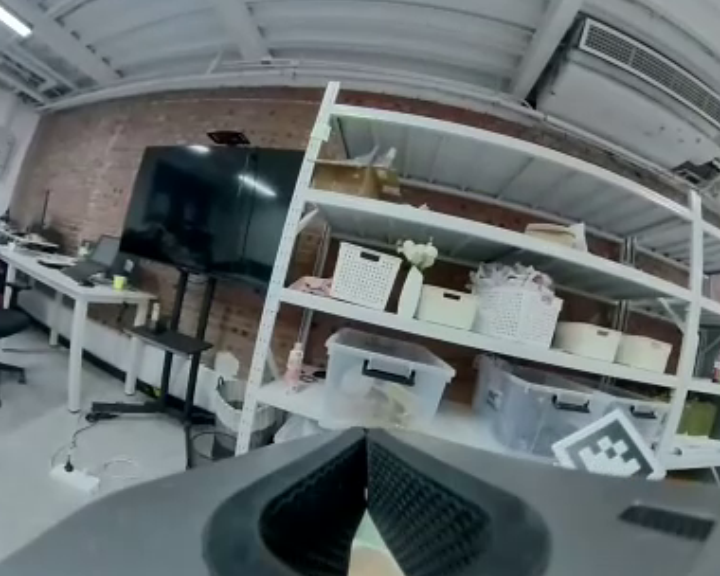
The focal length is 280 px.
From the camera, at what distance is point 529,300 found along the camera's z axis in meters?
1.022

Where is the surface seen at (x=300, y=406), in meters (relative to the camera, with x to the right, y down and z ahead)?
(-0.232, 0.463, 1.053)

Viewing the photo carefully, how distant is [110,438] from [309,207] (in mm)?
1609

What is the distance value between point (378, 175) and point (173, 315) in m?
1.389

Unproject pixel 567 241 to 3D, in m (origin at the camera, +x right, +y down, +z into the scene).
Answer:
(0.888, -0.201, 1.066)

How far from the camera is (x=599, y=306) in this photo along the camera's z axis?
159.4 centimetres

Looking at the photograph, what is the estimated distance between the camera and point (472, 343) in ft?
3.427

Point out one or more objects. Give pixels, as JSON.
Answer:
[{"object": "white shelving", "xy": [292, 273]}]

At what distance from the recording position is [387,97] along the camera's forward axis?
6.066 ft

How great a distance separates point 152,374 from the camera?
1.743 metres

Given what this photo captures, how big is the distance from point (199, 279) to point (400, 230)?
53.61 inches

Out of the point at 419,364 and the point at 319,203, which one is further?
the point at 319,203

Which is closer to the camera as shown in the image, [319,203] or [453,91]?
[319,203]

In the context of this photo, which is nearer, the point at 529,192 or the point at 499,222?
the point at 529,192

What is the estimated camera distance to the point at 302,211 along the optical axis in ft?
3.744

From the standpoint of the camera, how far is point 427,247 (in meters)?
1.084

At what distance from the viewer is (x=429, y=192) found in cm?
174.0

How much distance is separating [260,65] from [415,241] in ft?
6.127
